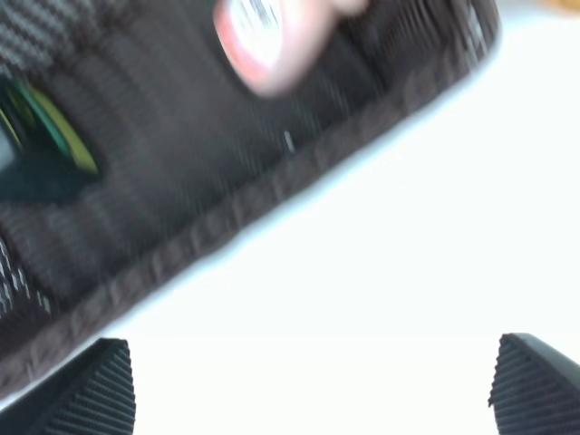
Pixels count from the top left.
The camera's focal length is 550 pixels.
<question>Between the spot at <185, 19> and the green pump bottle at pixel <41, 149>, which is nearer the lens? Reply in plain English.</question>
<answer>In the depth comparison of the green pump bottle at pixel <41, 149> and the spot at <185, 19>, the closer one is the green pump bottle at pixel <41, 149>.</answer>
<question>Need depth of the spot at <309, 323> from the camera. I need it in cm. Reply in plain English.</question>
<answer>Seen from the camera, the spot at <309, 323> lies at a depth of 30.6 centimetres.</answer>
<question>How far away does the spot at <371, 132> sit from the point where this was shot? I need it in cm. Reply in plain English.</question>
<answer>The depth of the spot at <371, 132> is 21.2 centimetres.</answer>
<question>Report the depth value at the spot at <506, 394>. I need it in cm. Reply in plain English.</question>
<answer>The spot at <506, 394> is at a depth of 10.8 centimetres.</answer>
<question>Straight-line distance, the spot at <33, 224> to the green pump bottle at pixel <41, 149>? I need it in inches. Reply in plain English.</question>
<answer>Taking depth into account, the spot at <33, 224> and the green pump bottle at pixel <41, 149> are 3.7 inches apart.</answer>
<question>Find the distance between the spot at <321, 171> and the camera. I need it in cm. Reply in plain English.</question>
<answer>The spot at <321, 171> has a depth from the camera of 21.4 centimetres.</answer>
